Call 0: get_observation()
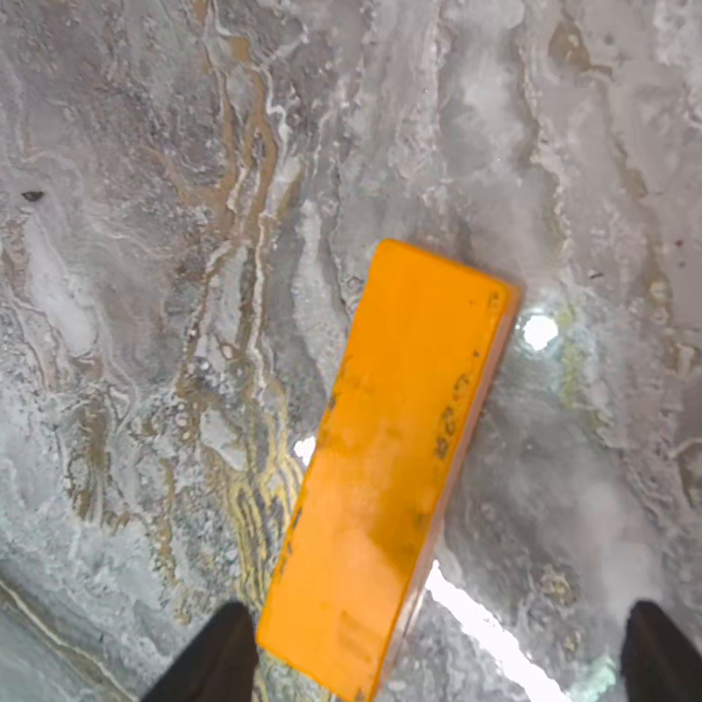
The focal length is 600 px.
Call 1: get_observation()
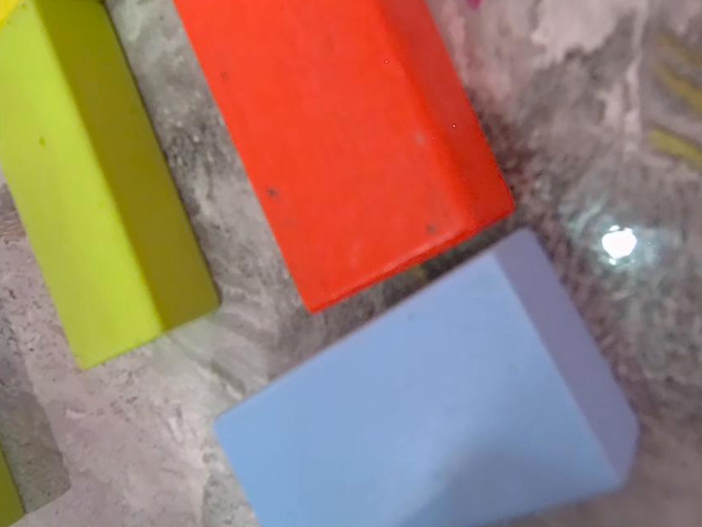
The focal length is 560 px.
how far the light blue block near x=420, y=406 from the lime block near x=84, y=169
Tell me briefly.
approx 7.1 centimetres
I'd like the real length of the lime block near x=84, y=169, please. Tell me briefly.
I'd put the lime block near x=84, y=169 at 6.0 centimetres.
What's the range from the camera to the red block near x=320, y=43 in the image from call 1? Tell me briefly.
About 6.9 centimetres.
